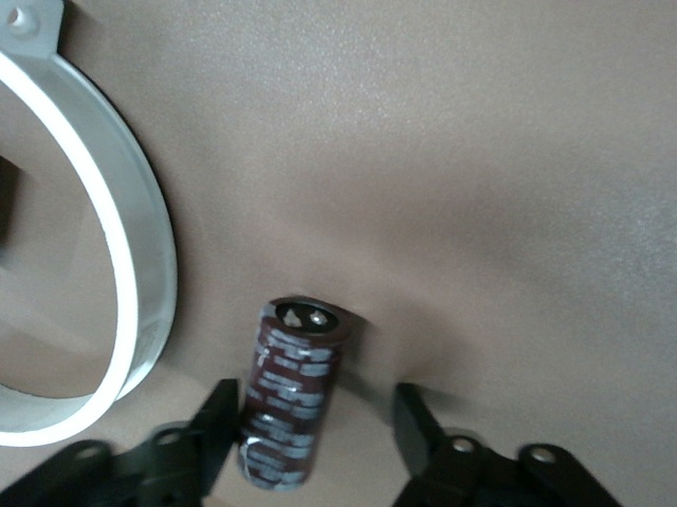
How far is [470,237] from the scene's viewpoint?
0.129m

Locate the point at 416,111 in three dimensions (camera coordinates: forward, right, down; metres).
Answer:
(0.122, 0.022, -0.044)

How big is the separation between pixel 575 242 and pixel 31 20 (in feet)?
0.601

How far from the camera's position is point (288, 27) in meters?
0.124

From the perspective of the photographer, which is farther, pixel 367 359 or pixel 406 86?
pixel 367 359

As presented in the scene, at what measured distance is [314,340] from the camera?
0.123 m

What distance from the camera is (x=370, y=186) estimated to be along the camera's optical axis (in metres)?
0.131

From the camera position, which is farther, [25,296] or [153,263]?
[25,296]

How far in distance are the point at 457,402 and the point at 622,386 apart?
0.172 feet

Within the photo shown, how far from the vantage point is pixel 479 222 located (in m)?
0.127

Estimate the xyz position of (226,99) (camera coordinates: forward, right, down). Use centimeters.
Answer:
(13.4, -3.8, -5.2)

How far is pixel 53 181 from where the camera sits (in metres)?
0.157

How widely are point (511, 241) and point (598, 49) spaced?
5.6 cm

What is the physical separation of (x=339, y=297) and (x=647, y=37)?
114mm

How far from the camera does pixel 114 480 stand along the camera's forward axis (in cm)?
10.4

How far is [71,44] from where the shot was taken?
14.0 cm

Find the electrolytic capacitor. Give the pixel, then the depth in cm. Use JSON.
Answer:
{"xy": [296, 400], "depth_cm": 12.7}

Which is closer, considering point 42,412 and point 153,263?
point 153,263
